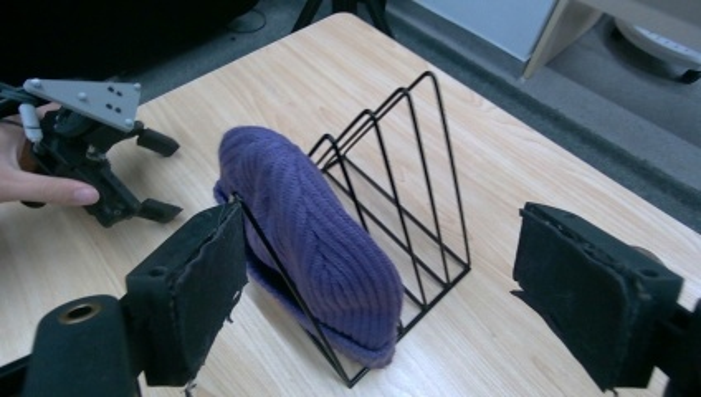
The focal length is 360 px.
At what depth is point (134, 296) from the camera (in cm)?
6.2

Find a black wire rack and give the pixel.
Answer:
(414, 166)

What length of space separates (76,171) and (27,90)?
70 millimetres

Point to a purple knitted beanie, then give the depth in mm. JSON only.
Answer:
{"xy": [323, 240], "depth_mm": 193}

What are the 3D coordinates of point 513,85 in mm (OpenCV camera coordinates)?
(633, -438, 1387)

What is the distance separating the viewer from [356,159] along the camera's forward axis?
0.427 m

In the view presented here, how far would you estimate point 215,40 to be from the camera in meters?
1.589

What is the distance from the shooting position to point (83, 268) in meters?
0.348

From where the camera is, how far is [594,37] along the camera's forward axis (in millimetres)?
1567

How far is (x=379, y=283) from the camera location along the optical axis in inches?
8.09

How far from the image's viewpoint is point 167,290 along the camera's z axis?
61 mm

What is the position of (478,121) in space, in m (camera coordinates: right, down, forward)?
(0.166, -0.099, 0.464)

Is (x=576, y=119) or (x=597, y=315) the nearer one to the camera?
(x=597, y=315)

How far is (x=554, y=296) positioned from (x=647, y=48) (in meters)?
1.848

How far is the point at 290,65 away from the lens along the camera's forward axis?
1.710ft

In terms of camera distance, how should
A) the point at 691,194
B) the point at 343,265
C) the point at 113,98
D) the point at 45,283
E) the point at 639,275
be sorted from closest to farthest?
1. the point at 639,275
2. the point at 343,265
3. the point at 113,98
4. the point at 45,283
5. the point at 691,194

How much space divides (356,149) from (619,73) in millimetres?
1527

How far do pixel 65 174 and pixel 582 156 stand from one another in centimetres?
139.0

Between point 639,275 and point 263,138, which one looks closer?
point 639,275
